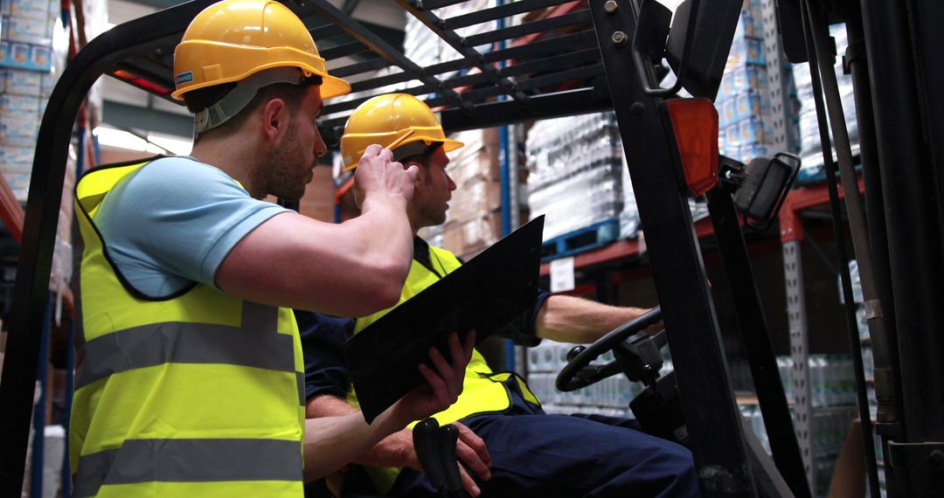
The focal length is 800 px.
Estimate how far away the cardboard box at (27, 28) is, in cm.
391.8
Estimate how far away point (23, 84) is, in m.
3.857
